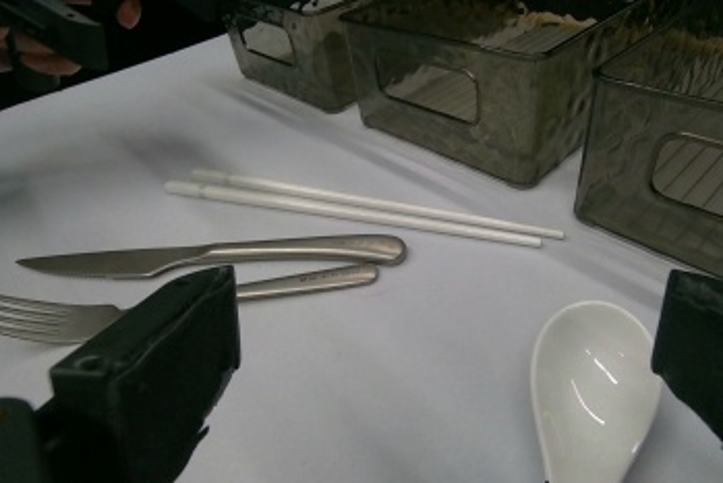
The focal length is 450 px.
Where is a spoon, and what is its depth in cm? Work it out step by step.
Location: (593, 399)
Endpoints: (531, 399), (659, 399)
Apparent span = 659 - 531 = 128 px
Physical span ≈ 4.1 cm
Depth = focal length · physical span / apparent span = 450 · 4.1 / 128 = 14.4 cm
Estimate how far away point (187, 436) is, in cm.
6.6
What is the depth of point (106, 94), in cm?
46.0
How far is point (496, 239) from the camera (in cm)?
23.0
